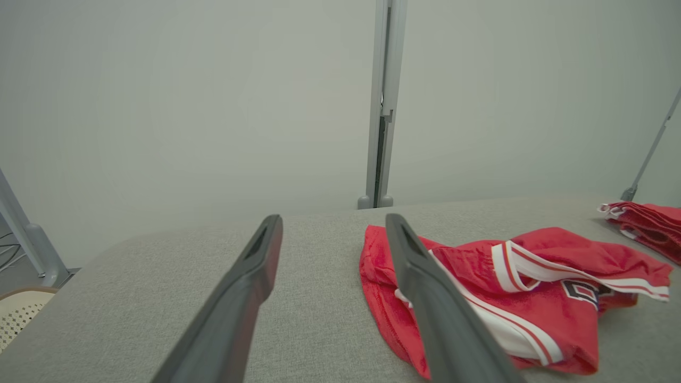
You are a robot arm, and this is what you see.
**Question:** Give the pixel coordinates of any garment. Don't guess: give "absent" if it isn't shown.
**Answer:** [532, 286]

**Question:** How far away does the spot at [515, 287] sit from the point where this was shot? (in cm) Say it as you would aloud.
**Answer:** Twenty-four centimetres

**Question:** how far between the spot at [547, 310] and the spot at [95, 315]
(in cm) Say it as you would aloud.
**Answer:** Forty-seven centimetres

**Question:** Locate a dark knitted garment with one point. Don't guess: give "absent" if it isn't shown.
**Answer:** absent

